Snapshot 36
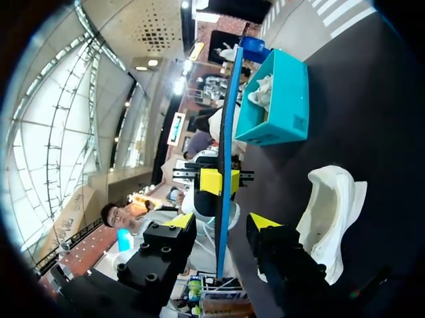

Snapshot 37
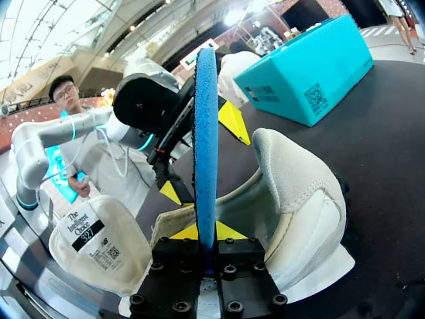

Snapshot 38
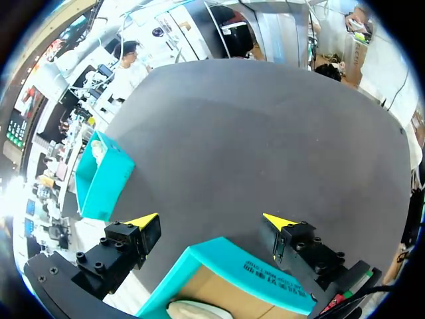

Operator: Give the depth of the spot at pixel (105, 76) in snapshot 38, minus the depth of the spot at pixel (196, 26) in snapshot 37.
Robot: -2.95 metres
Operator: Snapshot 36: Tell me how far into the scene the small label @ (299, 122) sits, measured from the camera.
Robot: 0.34 metres
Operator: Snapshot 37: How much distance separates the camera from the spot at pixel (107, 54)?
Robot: 4.18 metres
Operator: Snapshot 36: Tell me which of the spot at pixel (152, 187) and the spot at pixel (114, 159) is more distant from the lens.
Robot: the spot at pixel (152, 187)
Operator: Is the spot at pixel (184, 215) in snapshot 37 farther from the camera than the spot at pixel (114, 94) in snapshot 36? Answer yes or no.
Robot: no
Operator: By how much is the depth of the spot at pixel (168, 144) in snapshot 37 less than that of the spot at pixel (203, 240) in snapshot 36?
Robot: 0.61 metres
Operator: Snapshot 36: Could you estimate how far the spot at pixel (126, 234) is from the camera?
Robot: 1.11 metres
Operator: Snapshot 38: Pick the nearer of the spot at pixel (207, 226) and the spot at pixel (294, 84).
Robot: the spot at pixel (207, 226)
